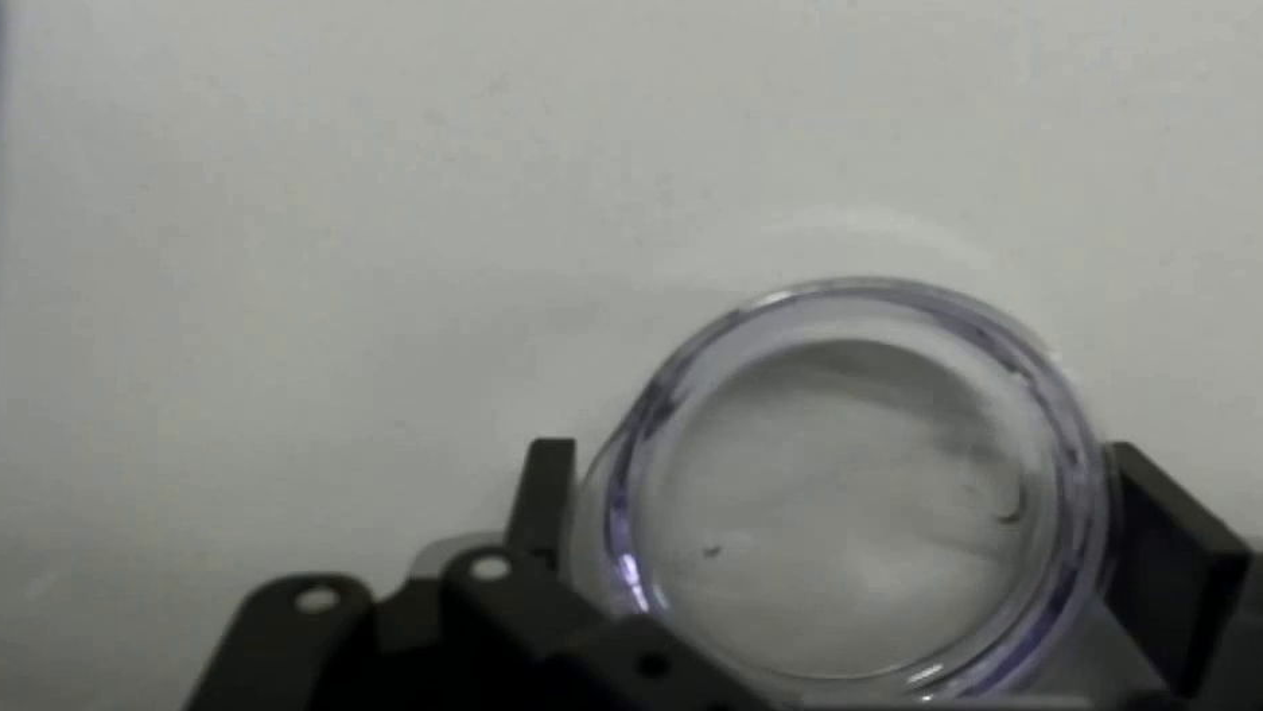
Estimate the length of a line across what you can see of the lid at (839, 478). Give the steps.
Actual size ≈ 8.1 cm
Edges: (652, 379), (1082, 607)
Apparent size = √((1082 - 652)² + (607 - 379)²) = 487 px
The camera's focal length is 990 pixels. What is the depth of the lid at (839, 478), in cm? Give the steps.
Distance = focal length · actual size / apparent size = 990 · 8.1 / 487 = 16.5 cm
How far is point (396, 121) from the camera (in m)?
0.17
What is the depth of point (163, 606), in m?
0.19
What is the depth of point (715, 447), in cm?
17.3
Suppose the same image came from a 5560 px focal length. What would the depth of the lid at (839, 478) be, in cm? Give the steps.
Distance = focal length · actual size / apparent size = 5560 · 8.1 / 487 = 92.5 cm
